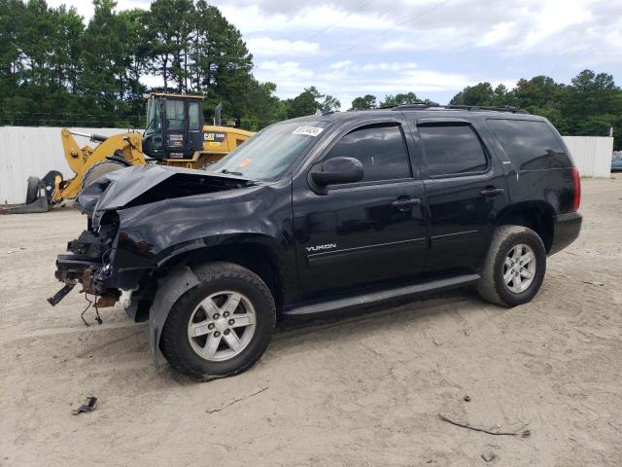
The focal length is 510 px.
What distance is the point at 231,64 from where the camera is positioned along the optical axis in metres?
53.3

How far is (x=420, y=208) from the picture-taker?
4.40 meters

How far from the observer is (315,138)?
4.22 meters

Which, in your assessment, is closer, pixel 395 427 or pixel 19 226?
pixel 395 427

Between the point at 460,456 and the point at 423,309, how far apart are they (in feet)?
7.62

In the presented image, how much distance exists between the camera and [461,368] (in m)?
3.89

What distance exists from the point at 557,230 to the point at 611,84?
86.7 meters

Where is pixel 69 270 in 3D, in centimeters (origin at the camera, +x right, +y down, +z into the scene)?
(-189, 29, 397)

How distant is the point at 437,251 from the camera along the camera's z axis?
4.55 meters

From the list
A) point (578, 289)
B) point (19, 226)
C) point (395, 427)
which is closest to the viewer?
point (395, 427)

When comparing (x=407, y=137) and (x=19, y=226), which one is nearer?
(x=407, y=137)

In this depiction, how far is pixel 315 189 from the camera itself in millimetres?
3975

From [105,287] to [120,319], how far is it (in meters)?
1.53

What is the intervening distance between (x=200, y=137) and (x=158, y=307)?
1201cm

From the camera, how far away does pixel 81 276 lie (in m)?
4.00

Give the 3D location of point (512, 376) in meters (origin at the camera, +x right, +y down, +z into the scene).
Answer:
(1.49, 1.05, 3.74)

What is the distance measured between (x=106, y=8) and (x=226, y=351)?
192ft

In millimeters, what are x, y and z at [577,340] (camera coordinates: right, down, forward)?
(2301, 918, 4367)

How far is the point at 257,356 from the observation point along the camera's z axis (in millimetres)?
3824

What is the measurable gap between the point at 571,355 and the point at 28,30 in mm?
57937

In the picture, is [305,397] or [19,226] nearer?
[305,397]

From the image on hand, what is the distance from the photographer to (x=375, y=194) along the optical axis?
165 inches

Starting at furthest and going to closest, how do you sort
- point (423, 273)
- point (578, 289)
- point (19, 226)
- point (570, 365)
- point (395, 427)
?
point (19, 226) → point (578, 289) → point (423, 273) → point (570, 365) → point (395, 427)
